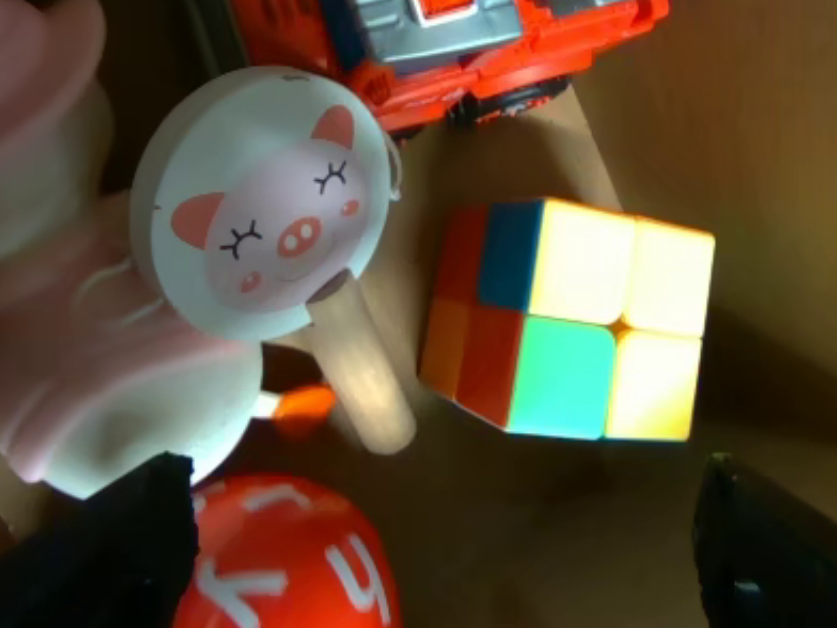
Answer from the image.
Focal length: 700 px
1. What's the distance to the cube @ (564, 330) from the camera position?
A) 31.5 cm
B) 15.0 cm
B
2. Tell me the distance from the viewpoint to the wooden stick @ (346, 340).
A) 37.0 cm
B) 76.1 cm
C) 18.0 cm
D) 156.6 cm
C
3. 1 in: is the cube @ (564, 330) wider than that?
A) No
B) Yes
B
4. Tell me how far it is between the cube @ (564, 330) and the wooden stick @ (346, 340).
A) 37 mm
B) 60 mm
B
